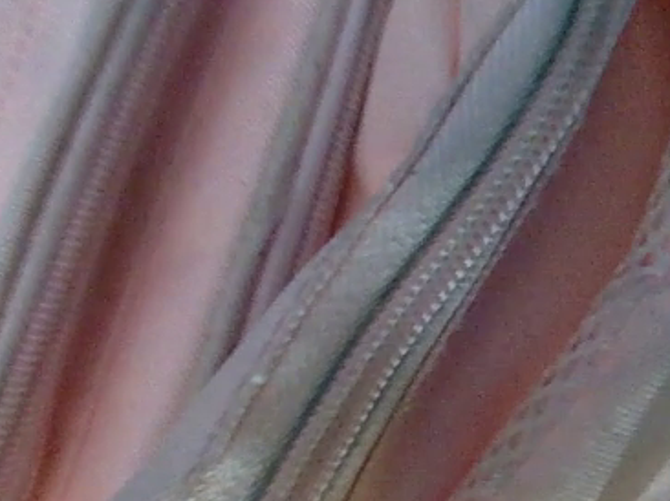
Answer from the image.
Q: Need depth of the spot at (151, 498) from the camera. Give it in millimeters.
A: 85mm.
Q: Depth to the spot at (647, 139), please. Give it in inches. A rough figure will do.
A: 4in.
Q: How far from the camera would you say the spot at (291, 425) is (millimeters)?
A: 86mm.
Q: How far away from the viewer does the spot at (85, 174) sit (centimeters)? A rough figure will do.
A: 12cm.
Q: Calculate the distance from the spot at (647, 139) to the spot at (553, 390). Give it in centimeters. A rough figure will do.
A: 4cm.
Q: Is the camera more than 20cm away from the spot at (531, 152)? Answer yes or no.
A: No.
